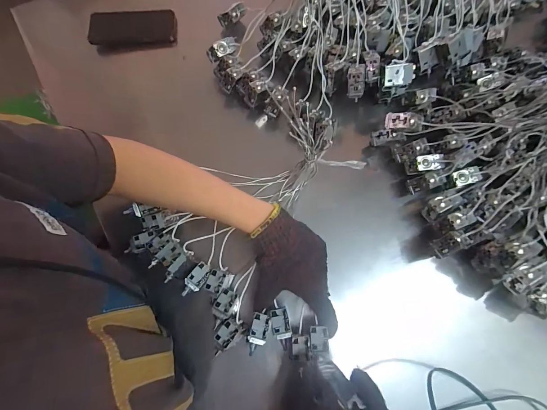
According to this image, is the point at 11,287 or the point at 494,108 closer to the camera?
the point at 11,287

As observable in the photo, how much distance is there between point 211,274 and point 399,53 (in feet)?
1.505

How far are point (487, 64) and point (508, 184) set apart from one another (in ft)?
0.744

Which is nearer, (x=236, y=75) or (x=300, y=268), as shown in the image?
(x=300, y=268)

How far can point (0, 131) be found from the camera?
265 millimetres

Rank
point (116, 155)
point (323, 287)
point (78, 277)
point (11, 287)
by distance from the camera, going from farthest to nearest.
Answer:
1. point (323, 287)
2. point (116, 155)
3. point (78, 277)
4. point (11, 287)

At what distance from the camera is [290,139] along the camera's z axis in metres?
0.554

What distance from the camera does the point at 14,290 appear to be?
7.81 inches

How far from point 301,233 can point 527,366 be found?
0.381m

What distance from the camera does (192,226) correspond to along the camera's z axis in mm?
511

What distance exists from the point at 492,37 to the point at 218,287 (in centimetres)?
64.0

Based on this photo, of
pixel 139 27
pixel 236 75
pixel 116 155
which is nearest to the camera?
pixel 116 155

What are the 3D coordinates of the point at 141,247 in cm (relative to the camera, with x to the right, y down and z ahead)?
(-18.8, 6.0, 41.6)

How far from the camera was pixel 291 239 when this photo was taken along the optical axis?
14.86 inches

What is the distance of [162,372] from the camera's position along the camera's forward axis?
12.56 inches

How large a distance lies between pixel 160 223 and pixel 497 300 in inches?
20.35

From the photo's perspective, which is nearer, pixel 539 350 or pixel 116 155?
pixel 116 155

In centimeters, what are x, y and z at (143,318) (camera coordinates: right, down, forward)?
(-15.2, 13.2, 33.9)

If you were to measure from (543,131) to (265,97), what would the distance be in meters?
0.443

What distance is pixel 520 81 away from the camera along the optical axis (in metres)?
0.513

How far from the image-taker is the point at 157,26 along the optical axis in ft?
1.982

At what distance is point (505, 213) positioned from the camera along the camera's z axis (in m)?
0.431

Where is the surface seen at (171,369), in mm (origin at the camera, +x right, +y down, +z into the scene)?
(-117, 189, 335)
